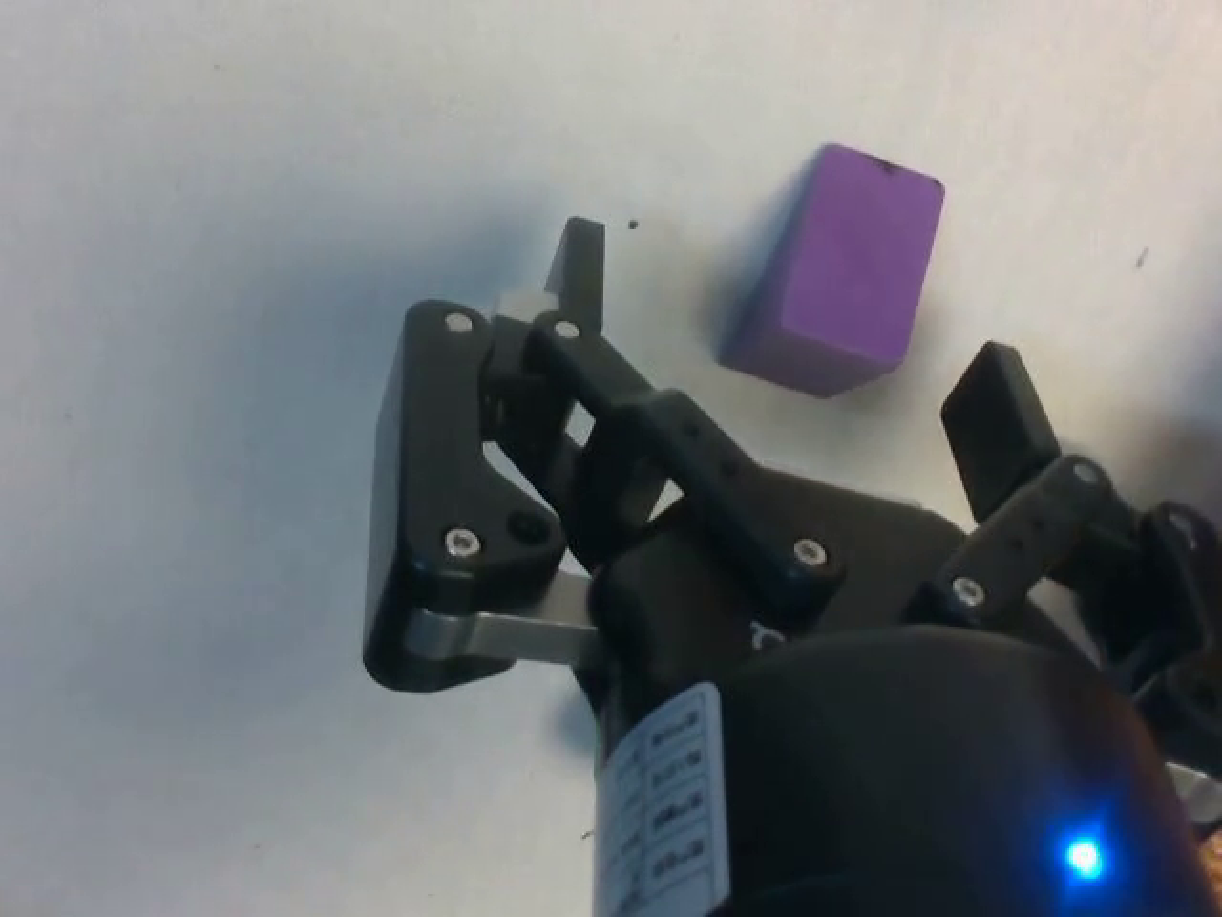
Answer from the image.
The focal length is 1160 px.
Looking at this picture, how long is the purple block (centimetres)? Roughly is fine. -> 5
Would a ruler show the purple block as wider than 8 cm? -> No.
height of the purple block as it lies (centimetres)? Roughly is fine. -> 3
